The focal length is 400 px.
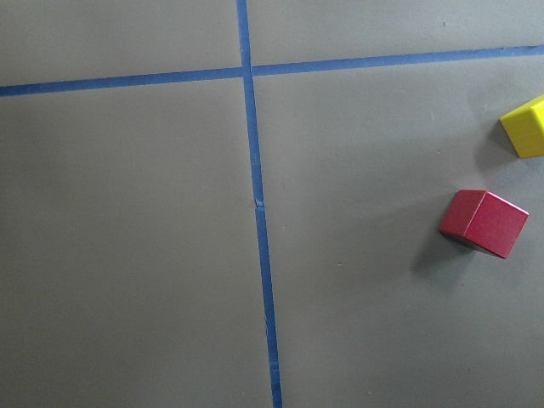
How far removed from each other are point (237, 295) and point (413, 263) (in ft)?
0.608

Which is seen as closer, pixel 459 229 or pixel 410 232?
pixel 459 229

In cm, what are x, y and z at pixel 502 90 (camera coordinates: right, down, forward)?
(23.9, -12.0, 40.9)

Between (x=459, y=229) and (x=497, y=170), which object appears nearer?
(x=459, y=229)

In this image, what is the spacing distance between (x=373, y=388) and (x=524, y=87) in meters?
0.352

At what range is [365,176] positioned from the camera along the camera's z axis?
406mm

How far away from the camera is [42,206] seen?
1.288 feet

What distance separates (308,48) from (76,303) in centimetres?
34.7

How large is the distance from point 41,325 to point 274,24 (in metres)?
0.383

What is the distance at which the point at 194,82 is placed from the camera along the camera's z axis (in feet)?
1.295

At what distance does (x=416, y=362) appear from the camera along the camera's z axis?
41.6 cm

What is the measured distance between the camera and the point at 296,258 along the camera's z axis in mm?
407

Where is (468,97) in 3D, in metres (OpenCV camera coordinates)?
(0.203, -0.113, 0.408)

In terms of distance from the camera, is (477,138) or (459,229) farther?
(477,138)

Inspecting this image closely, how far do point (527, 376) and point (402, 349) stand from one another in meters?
0.142

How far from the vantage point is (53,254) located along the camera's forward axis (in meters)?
0.395

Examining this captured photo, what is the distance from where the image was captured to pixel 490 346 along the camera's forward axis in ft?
1.376

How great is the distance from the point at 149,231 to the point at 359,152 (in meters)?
0.228

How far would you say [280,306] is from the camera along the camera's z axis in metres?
0.408

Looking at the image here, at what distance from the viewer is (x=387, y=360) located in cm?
41.5

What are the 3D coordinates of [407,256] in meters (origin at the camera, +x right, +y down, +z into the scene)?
(0.141, 0.052, 0.412)
